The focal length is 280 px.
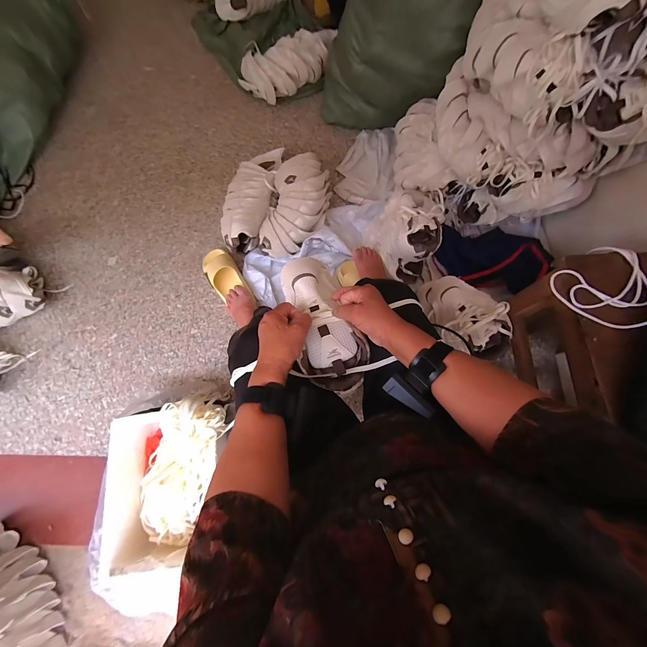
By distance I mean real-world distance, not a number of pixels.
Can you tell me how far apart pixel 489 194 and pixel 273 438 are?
879 mm

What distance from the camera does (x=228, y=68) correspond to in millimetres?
1233

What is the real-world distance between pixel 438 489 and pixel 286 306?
0.297 metres

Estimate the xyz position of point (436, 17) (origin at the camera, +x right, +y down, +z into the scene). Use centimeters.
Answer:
(27.4, -74.1, 68.8)

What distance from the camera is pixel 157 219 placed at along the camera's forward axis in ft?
3.421

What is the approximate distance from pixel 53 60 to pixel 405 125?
4.673 feet

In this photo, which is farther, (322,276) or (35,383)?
(35,383)

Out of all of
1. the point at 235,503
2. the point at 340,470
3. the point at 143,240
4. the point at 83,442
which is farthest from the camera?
the point at 143,240

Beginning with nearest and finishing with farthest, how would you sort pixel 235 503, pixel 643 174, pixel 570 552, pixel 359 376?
pixel 570 552
pixel 235 503
pixel 359 376
pixel 643 174

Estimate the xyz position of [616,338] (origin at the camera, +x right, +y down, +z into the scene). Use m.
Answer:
(0.453, 0.023, 0.440)

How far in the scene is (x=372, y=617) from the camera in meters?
0.178

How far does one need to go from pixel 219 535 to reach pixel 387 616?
15.1 centimetres

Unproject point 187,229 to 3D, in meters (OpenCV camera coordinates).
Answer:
(-0.495, -0.340, 1.032)

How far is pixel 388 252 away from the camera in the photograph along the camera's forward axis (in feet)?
2.827

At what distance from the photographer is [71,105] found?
4.023 feet

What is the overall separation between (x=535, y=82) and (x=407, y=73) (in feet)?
1.282

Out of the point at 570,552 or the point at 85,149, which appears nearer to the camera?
the point at 570,552

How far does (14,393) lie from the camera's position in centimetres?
86.7

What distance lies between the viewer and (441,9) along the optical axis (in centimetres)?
67.3

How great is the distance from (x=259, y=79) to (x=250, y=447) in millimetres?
1365

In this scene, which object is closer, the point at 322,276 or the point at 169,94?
the point at 322,276

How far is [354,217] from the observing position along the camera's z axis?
3.294 feet

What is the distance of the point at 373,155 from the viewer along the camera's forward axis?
3.529 ft
